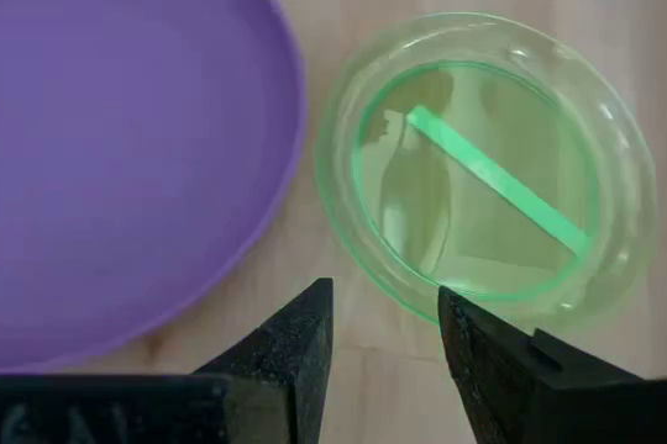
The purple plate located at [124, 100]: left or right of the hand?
Left, no doubt.
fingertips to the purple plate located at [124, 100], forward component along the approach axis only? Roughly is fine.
8 cm or so.
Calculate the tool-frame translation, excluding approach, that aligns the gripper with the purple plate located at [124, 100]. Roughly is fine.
Move 10 cm to the left and 5 cm up.
